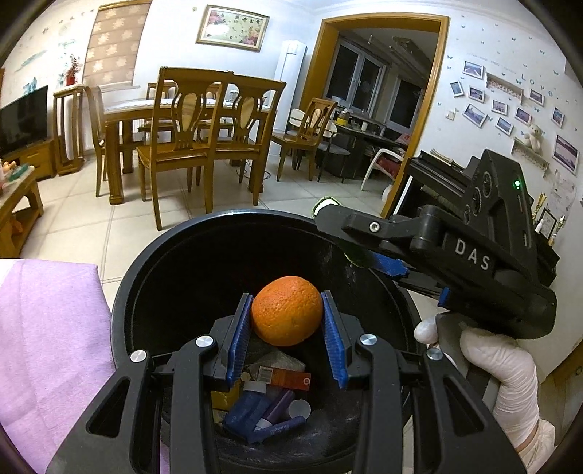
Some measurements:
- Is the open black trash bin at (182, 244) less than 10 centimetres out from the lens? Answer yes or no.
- no
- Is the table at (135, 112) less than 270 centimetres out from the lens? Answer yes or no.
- yes
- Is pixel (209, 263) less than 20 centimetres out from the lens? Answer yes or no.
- no
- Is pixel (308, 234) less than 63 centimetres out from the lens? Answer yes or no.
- yes
